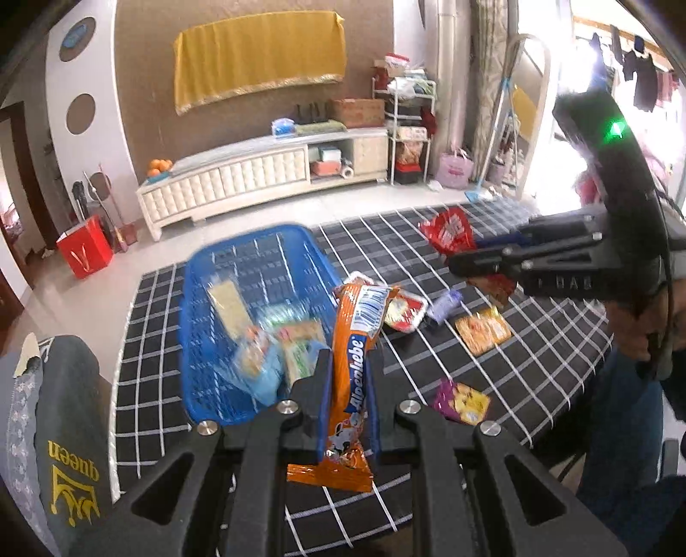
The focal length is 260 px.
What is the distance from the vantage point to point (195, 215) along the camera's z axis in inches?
56.56

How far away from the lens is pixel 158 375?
315mm

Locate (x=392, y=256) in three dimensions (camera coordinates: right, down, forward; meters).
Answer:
(0.089, -0.062, 0.511)

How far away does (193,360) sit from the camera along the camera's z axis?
0.22 meters

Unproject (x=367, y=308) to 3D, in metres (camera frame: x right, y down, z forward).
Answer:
(0.010, 0.010, 0.123)

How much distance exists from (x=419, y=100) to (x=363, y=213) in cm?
96.0

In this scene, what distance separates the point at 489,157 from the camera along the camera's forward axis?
1680mm

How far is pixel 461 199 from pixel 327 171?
3.153 feet

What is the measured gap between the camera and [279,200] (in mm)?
1657

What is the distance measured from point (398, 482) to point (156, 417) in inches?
12.99

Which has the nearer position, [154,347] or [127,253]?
[154,347]

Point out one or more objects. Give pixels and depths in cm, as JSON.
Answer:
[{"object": "blue basket", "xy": [195, 343], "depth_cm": 23.8}, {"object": "table", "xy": [558, 343], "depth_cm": 34.1}, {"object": "orange Alpenliebe packet", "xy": [354, 373], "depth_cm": 10.7}, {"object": "purple snack bag", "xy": [461, 403], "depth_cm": 28.4}]

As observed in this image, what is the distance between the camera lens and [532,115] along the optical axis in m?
1.88

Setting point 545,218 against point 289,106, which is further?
point 289,106

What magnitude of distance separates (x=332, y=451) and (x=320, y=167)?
1.74m

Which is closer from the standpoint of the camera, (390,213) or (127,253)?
(390,213)

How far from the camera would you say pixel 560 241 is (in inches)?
4.41

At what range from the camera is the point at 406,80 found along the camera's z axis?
51.70 inches
